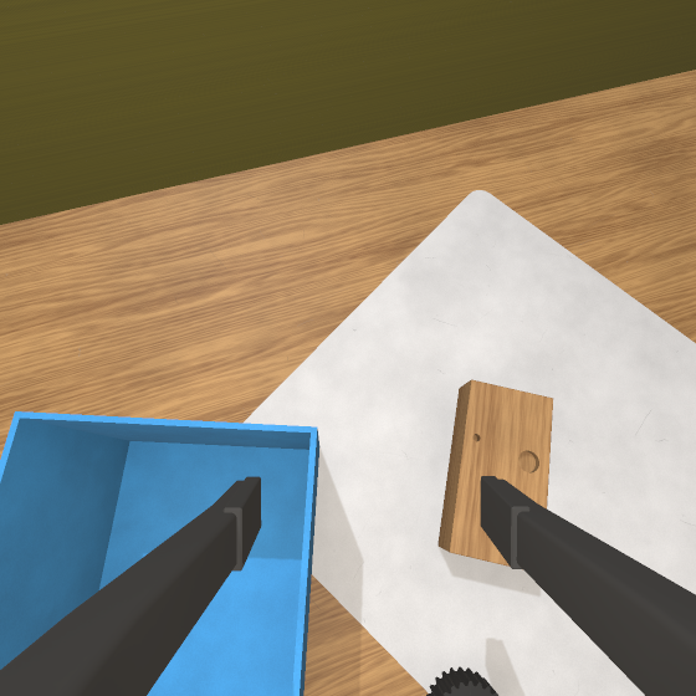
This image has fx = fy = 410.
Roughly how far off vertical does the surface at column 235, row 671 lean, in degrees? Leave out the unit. 90
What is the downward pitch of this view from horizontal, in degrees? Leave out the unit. 72
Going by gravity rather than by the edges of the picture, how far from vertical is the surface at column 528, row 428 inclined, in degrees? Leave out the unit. 90
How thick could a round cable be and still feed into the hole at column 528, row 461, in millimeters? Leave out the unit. 14
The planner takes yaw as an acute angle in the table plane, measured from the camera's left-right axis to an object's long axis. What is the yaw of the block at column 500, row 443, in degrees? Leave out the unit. 78
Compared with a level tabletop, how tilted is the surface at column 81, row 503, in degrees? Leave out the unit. 90
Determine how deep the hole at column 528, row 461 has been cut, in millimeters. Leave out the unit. 5
